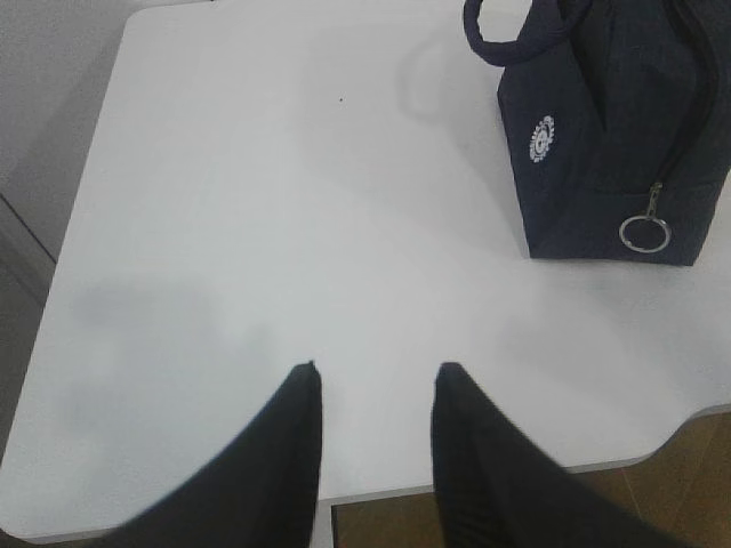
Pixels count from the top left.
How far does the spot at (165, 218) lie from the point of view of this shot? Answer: roughly 497 mm
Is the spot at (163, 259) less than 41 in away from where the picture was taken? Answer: yes
